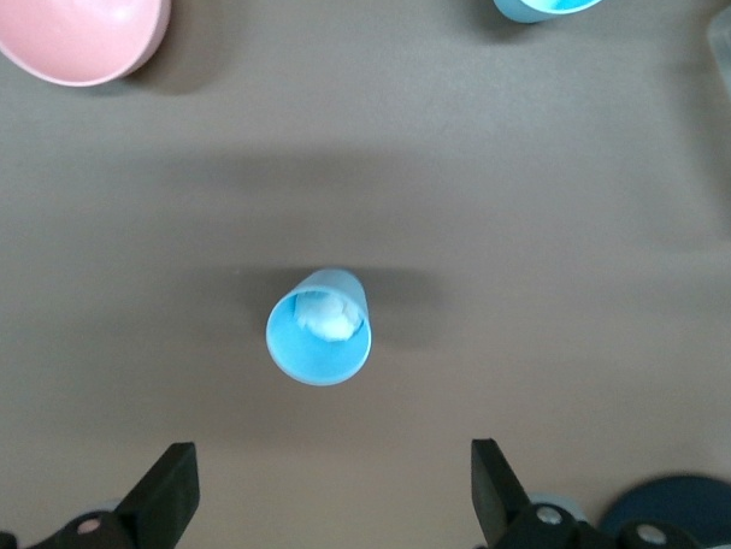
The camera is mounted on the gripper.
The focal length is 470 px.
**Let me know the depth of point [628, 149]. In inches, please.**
about 14.0 inches

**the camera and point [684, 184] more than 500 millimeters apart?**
no

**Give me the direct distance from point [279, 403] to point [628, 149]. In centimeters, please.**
about 37.3 centimeters

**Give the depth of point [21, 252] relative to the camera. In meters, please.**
about 0.421 meters

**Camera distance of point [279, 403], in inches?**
about 17.8 inches

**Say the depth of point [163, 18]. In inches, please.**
about 12.6 inches

